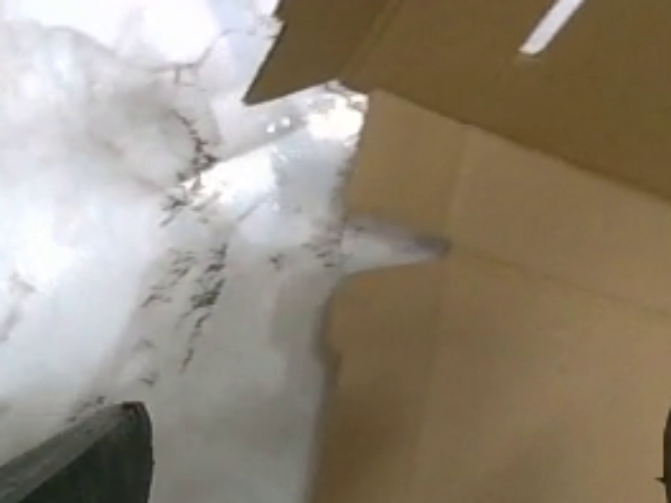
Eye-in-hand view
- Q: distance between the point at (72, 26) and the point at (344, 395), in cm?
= 8.4
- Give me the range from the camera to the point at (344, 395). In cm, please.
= 19.2
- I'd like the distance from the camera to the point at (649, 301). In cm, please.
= 21.7
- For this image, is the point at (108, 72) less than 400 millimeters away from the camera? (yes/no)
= yes
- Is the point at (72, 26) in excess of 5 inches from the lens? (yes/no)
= yes
